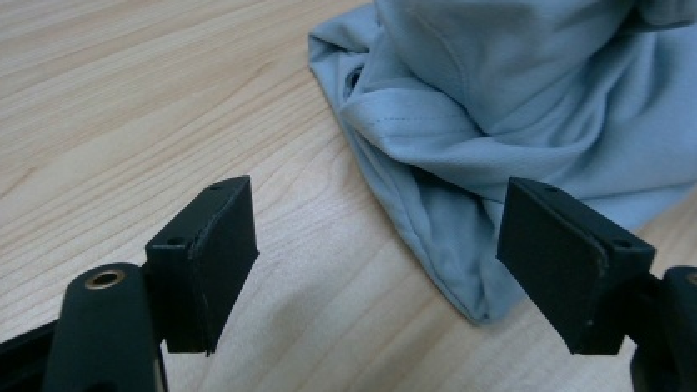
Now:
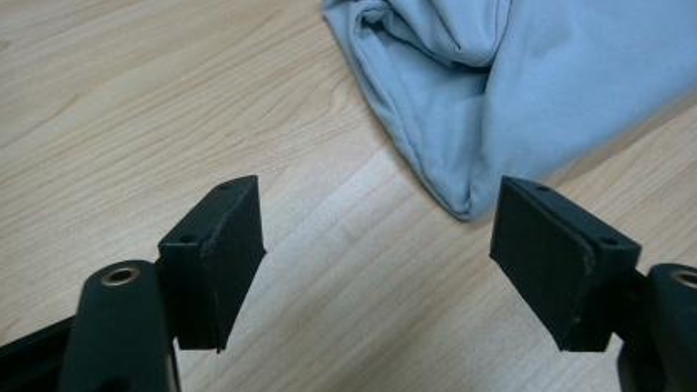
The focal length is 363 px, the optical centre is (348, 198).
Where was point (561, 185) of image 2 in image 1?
hidden
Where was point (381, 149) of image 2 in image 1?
[387, 237]
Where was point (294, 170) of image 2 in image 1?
[287, 267]
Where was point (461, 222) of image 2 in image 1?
[485, 333]
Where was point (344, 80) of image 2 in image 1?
[344, 150]
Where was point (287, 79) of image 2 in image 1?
[278, 147]
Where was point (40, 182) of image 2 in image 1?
out of view
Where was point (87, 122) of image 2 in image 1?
[42, 203]
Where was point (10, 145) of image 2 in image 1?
out of view
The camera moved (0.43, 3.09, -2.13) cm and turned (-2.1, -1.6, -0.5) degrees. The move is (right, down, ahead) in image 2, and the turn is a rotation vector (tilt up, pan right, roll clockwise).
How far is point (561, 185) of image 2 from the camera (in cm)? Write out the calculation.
In image 1: hidden, so can't triangulate
Depth ≈ 14.7 cm
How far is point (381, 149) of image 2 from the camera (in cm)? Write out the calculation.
In image 1: (387, 237)
Lens distortion: small
Corrected for the turn = (387, 237) rotated by (2.1, 1.6, 0.5) degrees = (397, 224)
Parallax in y = 224 - 149 = 75 px
Pixels from centre = 224 - 198 = 26 px
Depth = (focal length * move down - pixels from centre * move ahead) / parallax = (363 * 3.09 - 26 * (-2.13)) / 75 = (1121.67 - (-55.38)) / 75 = 1177.05 / 75 = 15.7 cm
